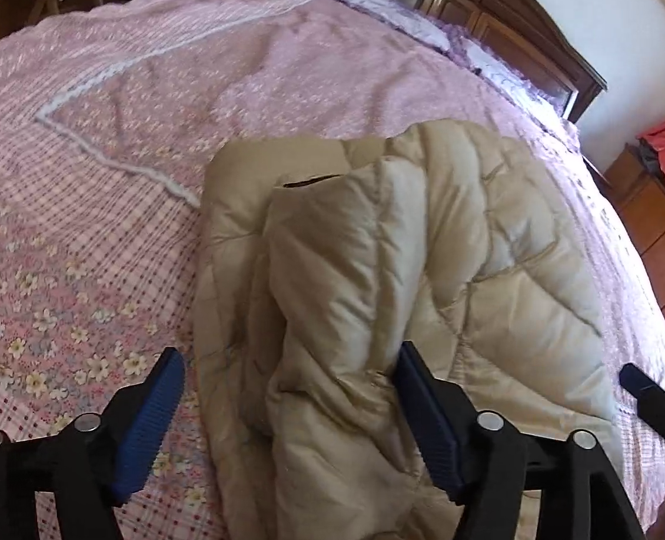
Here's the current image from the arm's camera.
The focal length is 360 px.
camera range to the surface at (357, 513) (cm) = 8.7
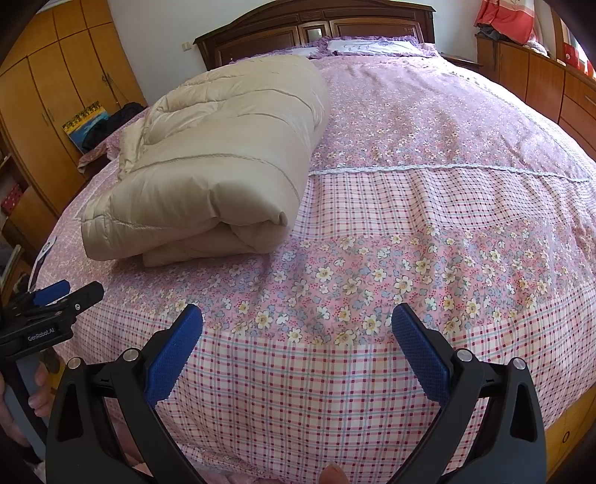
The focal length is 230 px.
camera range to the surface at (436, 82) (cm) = 44.8
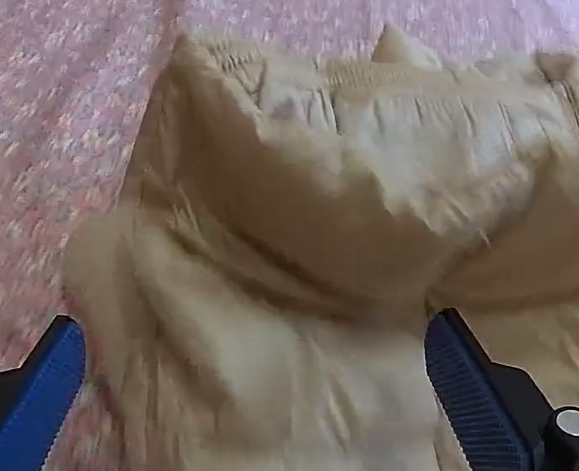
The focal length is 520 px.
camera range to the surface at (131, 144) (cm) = 25.1
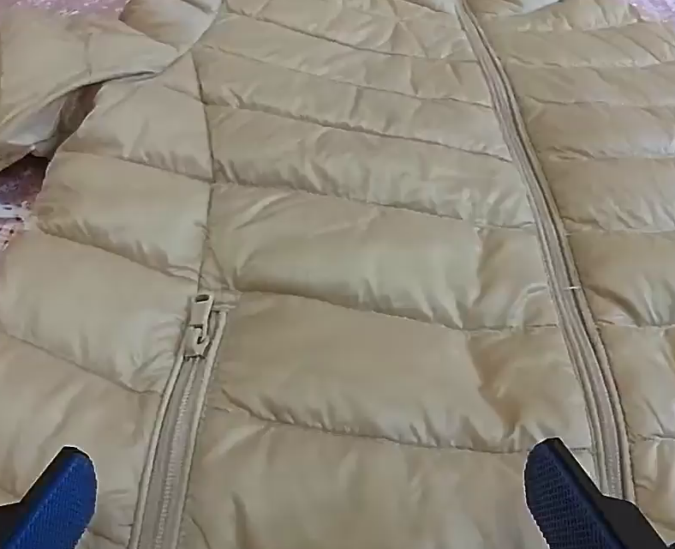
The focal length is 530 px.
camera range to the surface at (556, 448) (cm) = 9.8
